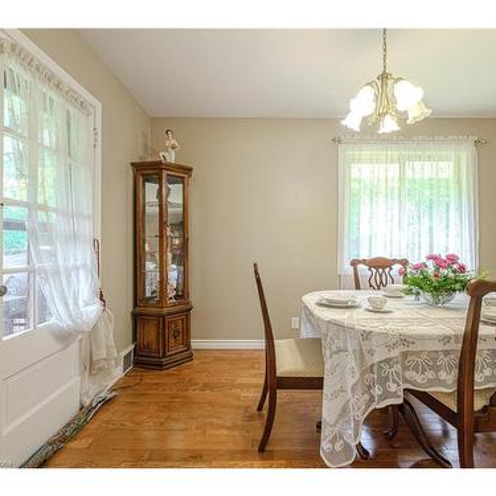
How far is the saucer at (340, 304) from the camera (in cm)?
177.1
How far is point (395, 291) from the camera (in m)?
2.202
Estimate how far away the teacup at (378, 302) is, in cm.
168.1
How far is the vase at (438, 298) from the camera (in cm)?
181.7
